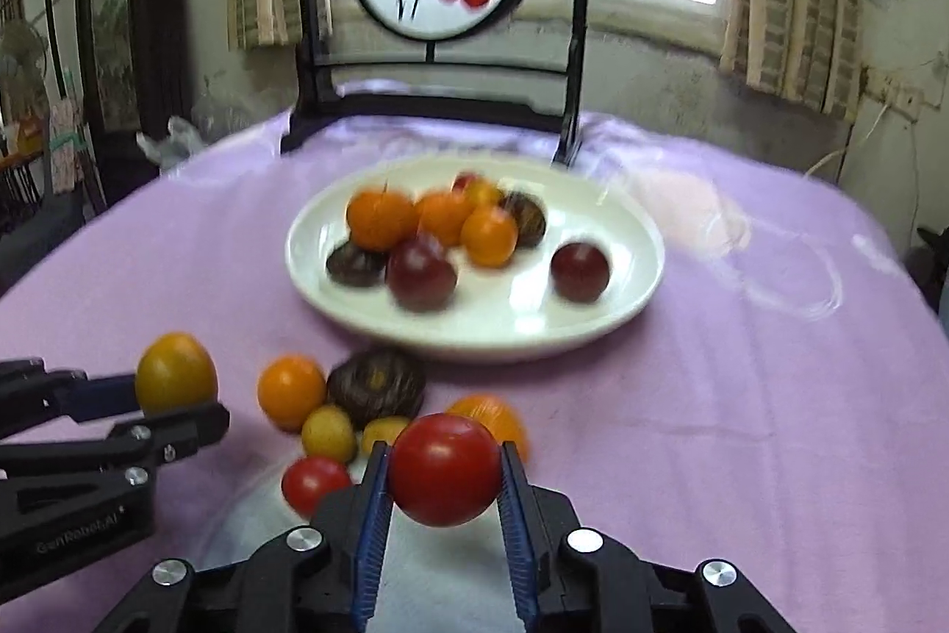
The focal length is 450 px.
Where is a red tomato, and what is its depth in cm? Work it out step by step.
Position in the image: (445, 469)
Opposite edges: (444, 412), (444, 526)
Apparent size = 526 − 412 = 114 px
Actual size ≈ 3.0 cm
Distance from the camera = focal length × actual size / apparent size = 450 × 3.0 / 114 = 11.8 cm
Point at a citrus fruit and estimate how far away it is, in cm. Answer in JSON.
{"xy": [174, 370], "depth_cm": 15.3}
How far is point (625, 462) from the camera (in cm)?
19.8
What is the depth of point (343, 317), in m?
0.22
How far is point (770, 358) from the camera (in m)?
0.24
